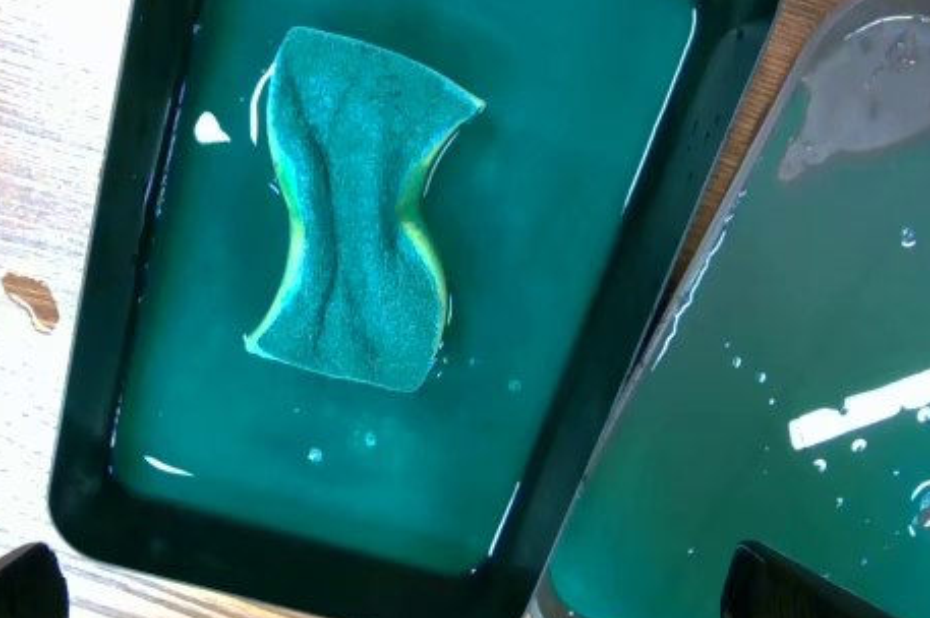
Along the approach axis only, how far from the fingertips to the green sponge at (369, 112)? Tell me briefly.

152 millimetres from the fingertips.

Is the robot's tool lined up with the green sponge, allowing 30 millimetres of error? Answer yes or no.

No.

